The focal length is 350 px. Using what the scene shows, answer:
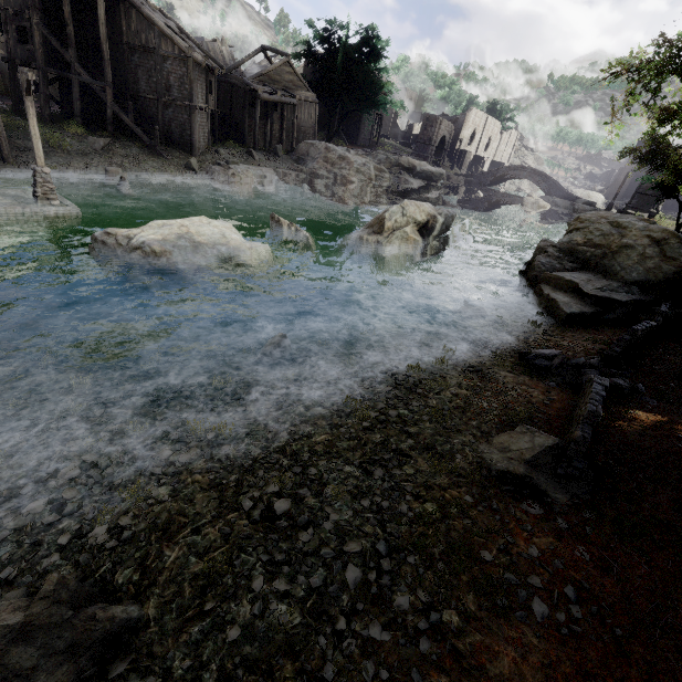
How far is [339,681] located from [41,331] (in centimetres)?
1097

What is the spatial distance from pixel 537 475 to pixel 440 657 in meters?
3.06

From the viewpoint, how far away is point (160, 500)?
5.19m

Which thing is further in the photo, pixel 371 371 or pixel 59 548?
pixel 371 371

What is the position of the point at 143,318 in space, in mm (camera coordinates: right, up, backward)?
(-6166, 697, -10962)

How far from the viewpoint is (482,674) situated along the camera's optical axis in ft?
11.0

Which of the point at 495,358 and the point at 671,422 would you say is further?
the point at 495,358

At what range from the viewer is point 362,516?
4981mm

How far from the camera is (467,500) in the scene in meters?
5.25

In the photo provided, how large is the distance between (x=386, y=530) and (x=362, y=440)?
191 cm

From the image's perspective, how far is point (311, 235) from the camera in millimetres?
18302

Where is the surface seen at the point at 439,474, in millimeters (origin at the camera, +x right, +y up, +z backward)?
(1586, -2155, -5736)

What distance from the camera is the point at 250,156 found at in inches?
1266

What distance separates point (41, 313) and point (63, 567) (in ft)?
29.7

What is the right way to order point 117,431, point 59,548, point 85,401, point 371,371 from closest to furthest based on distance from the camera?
1. point 59,548
2. point 117,431
3. point 85,401
4. point 371,371

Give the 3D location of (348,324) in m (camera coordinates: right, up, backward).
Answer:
(0.26, 0.58, -12.13)

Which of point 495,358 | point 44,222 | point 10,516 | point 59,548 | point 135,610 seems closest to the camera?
point 135,610

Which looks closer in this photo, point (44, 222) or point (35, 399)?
point (35, 399)

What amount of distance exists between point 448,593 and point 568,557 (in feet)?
5.47

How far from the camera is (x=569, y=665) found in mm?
3402

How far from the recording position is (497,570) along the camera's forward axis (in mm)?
4269

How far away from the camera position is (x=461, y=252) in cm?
2474

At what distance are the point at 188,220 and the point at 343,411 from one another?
12.5 meters
